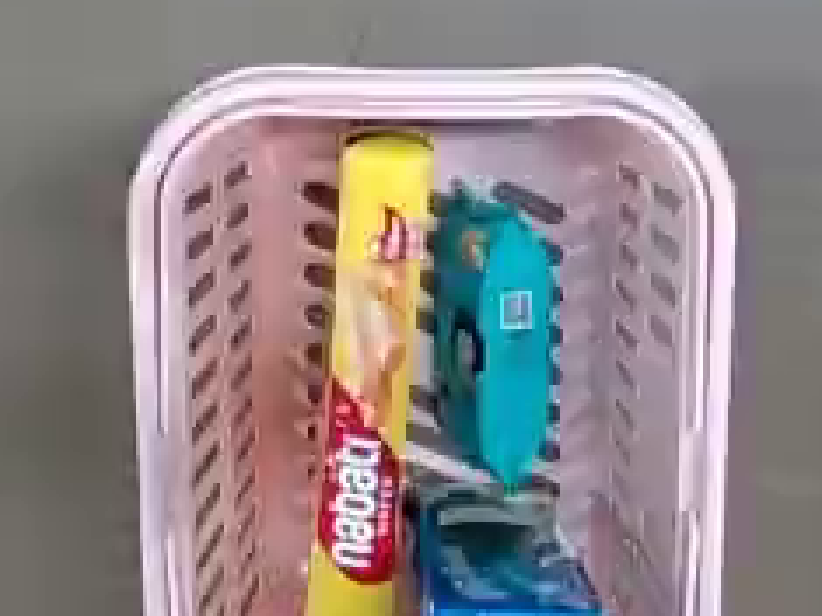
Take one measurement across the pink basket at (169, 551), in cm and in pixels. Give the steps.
True size: about 19.8 cm
Opposite edges: (138, 458), (725, 458)
Size in the image = 725 - 138 = 587 px
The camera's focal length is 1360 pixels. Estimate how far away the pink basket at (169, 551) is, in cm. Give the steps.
Distance = focal length * true size / size in the image = 1360 * 19.8 / 587 = 45.9 cm
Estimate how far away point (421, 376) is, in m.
0.609
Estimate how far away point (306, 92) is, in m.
0.436
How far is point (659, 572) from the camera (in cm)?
50.4
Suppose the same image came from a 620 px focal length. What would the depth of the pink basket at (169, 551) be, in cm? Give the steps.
Distance = focal length * true size / size in the image = 620 * 19.8 / 587 = 20.9 cm
